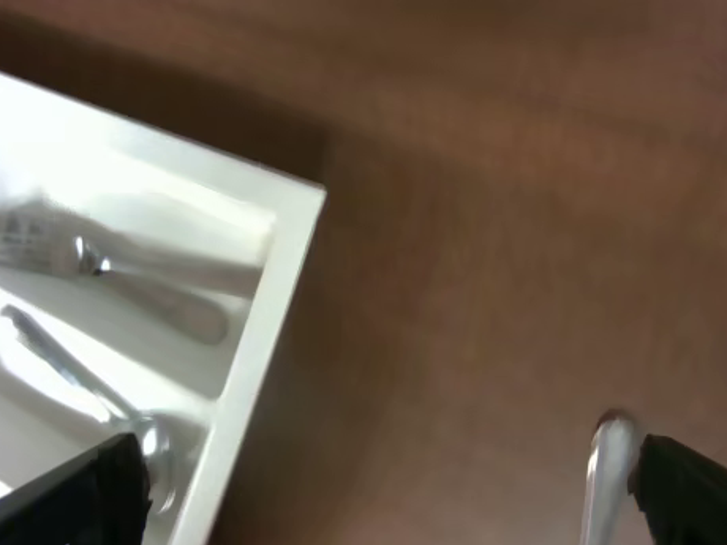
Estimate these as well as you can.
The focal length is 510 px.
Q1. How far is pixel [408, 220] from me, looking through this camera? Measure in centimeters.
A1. About 27.2 cm from the camera.

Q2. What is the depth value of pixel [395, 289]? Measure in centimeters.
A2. Roughly 27.3 cm.

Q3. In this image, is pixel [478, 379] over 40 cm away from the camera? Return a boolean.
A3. false

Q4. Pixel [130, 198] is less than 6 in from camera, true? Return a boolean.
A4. false

